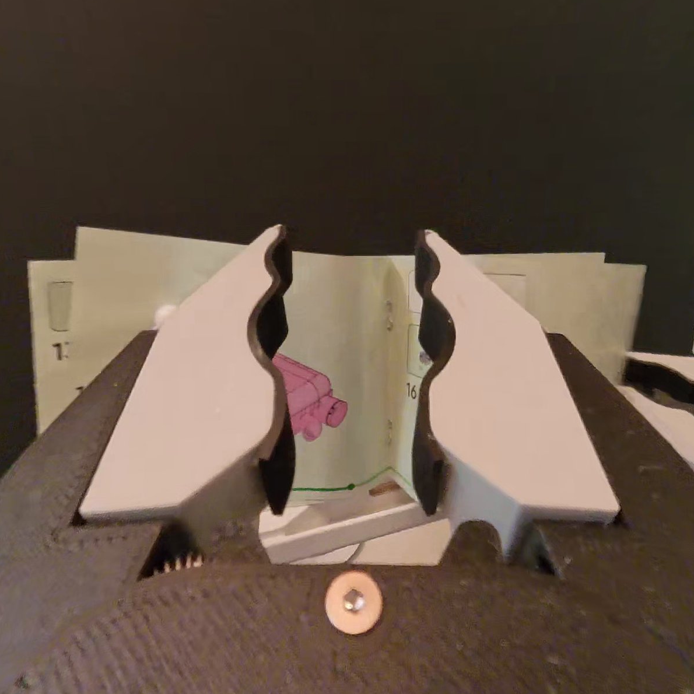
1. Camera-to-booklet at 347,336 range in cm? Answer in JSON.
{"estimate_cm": 19.5}
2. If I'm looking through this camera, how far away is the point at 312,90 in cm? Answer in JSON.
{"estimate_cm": 17.3}
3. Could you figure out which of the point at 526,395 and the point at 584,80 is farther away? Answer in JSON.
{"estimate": "point at 584,80"}
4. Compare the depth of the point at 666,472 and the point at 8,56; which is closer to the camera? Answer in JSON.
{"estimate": "point at 666,472"}
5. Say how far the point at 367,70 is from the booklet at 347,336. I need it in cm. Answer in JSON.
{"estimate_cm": 11.0}
